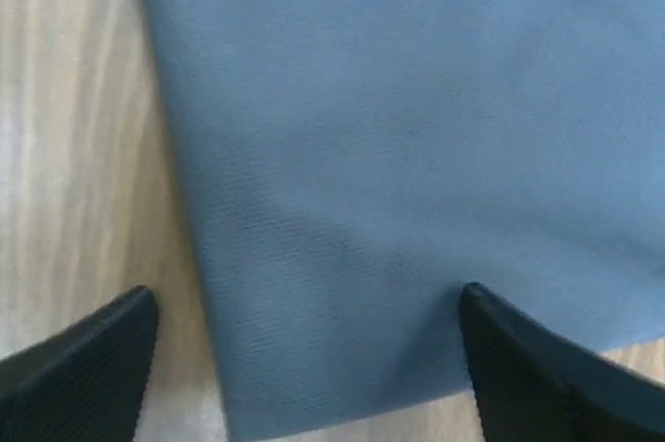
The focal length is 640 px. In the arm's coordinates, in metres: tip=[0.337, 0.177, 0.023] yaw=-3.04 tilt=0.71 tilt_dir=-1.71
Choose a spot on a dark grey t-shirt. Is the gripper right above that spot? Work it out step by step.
Dark grey t-shirt: pixel (525, 57)
Going straight down, the gripper lands at: (296, 284)
Offset right in the picture ≈ 0.060 m
Offset up in the picture ≈ 0.055 m
Picture right, in the arm's axes = (cos(yaw), sin(yaw)) = (cos(-3.04), sin(-3.04)) = (-0.995, -0.101)
Picture up, in the arm's axes = (-sin(yaw), cos(yaw)) = (0.101, -0.995)
Move = offset right × picture right + offset up × picture up = 0.060 × (-0.995, -0.101) + 0.055 × (0.101, -0.995) = (-0.054, -0.061) m
Target = tip + move = (0.337, 0.177) + (-0.054, -0.061) = (0.283, 0.116) m
Distance to move = √((-0.054)² + (-0.061)²) = 0.081 m
Lined up (within 0.02 m)? 0.081 ≥ 0.02, so no
